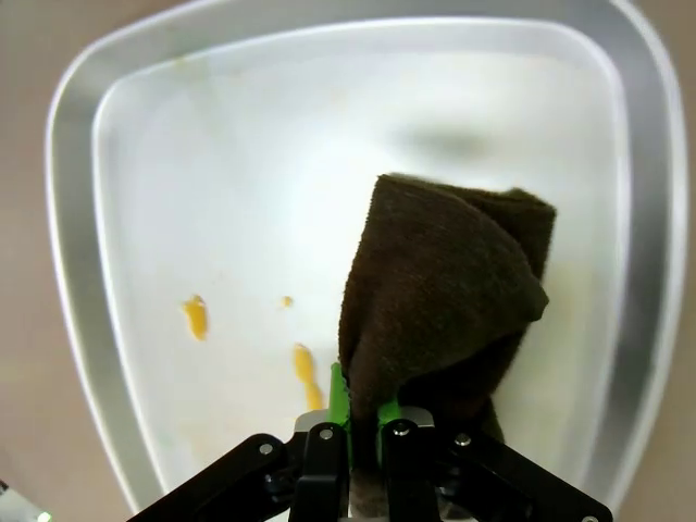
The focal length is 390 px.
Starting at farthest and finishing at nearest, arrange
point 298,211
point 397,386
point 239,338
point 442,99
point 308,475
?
1. point 239,338
2. point 298,211
3. point 442,99
4. point 397,386
5. point 308,475

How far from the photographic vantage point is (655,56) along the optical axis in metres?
0.103

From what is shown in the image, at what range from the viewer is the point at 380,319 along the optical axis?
121 mm

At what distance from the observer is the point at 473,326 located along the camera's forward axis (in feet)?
0.388

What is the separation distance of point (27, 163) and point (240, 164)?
182 mm

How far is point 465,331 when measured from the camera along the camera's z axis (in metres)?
0.118

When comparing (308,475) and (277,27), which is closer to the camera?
(308,475)

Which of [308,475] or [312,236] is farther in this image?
[312,236]

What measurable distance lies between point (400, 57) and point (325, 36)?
0.111 feet

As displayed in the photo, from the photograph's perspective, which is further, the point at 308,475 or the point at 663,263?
the point at 663,263

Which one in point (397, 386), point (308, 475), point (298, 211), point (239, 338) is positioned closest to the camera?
point (308, 475)

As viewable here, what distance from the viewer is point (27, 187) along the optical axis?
0.209 m

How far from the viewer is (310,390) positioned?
0.612 ft

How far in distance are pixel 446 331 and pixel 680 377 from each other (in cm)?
14.4

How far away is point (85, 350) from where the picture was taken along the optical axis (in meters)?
0.192

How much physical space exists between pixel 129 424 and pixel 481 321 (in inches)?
8.70

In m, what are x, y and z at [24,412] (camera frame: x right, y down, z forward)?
(-0.318, 0.141, 0.276)

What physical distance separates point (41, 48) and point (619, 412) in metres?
0.411

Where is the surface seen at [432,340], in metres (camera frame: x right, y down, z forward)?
(0.025, 0.022, 0.116)

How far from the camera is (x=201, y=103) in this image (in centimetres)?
16.7

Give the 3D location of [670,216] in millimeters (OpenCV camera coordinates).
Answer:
(126, -20, 118)

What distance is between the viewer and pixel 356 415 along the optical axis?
0.376 ft

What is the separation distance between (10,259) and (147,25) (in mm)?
219
